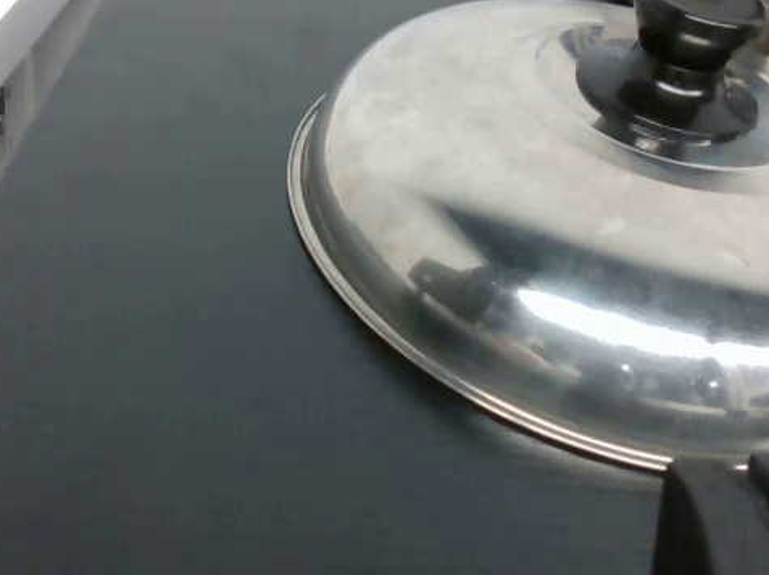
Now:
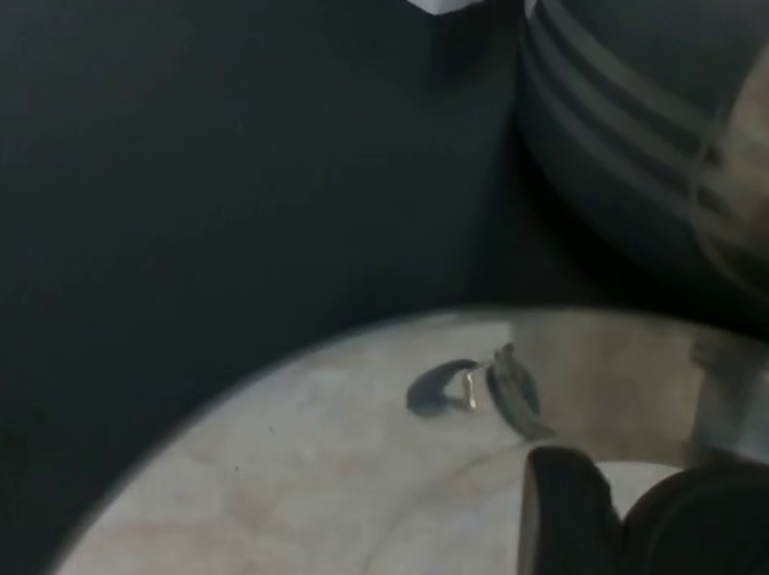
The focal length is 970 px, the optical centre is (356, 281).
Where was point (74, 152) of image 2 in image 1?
out of view
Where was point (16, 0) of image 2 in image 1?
out of view
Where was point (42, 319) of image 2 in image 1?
out of view
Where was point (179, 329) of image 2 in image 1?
out of view
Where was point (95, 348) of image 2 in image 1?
out of view
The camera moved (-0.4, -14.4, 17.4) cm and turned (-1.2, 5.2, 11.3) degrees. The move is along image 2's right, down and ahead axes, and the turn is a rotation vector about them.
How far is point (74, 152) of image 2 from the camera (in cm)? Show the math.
In image 1: out of view, so can't triangulate
Depth by eye ≈ 31.4 cm
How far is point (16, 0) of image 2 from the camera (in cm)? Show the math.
In image 1: out of view, so can't triangulate
Depth by eye ≈ 39.6 cm
